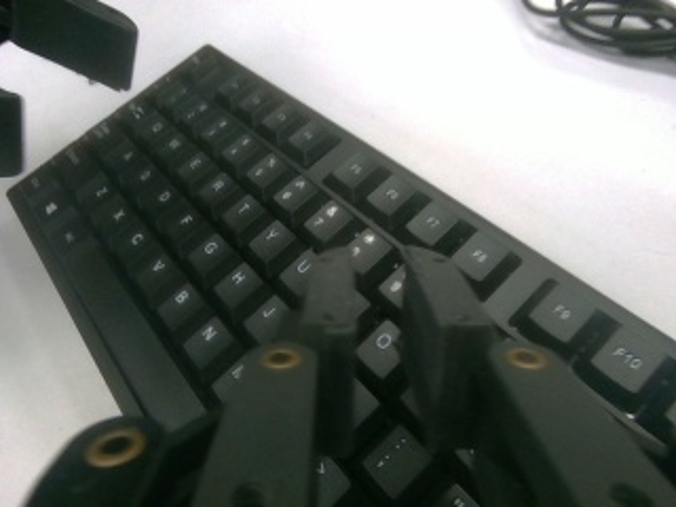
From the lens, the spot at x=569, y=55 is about 21.1 cm away.
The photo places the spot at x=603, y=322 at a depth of 12.3 cm.
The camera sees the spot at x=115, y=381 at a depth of 15.4 cm.
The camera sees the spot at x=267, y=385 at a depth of 6.3 cm.
